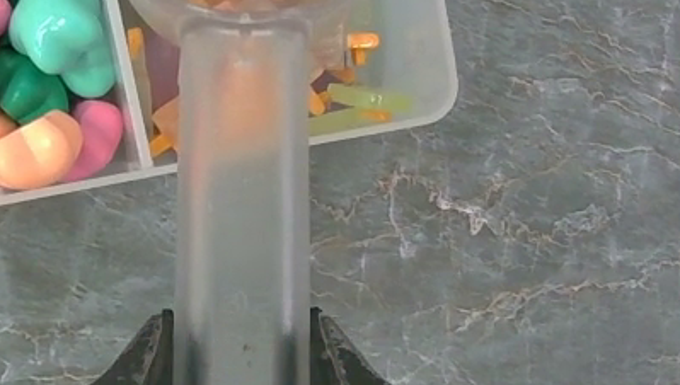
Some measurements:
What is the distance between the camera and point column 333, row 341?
12.5cm.
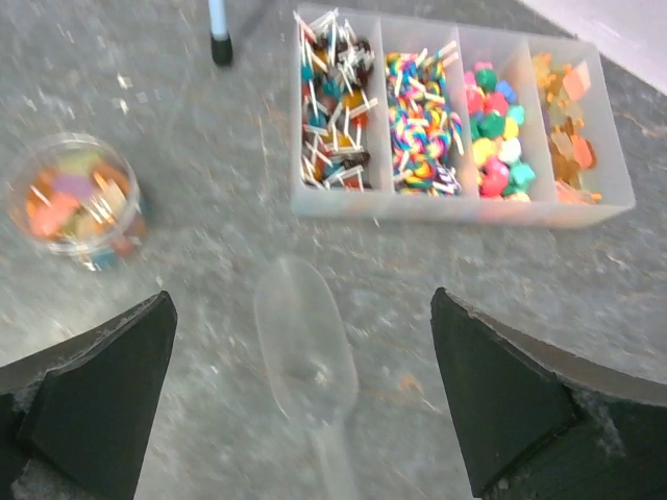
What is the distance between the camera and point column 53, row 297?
32.0cm.
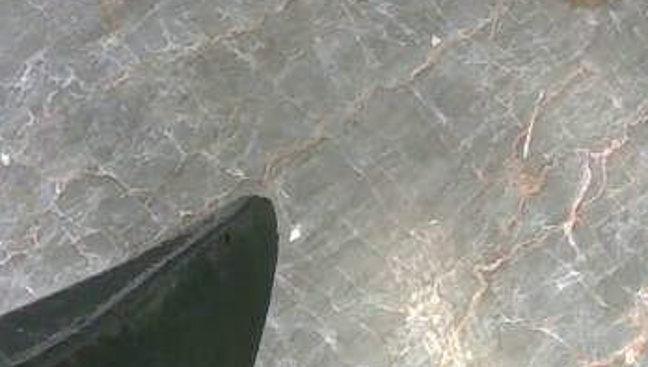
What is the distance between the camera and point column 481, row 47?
36.4cm.
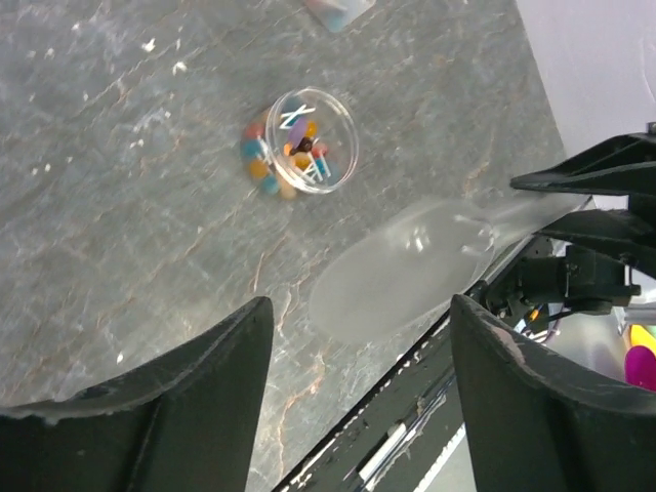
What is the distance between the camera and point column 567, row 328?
67.3cm.
